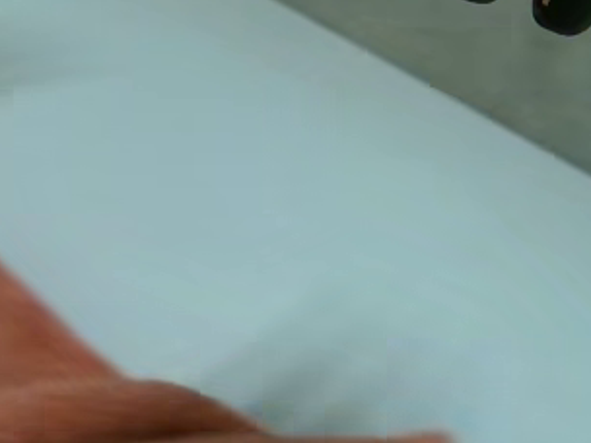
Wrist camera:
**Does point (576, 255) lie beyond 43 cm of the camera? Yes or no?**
Yes

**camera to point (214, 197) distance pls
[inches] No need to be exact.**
Approximately 19 in.

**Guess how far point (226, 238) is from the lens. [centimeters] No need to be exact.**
Looks like 45 cm.

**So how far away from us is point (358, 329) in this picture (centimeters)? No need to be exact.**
The depth is 42 cm.

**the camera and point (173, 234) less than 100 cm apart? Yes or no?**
Yes

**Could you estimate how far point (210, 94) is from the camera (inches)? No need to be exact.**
Depth: 23 in.

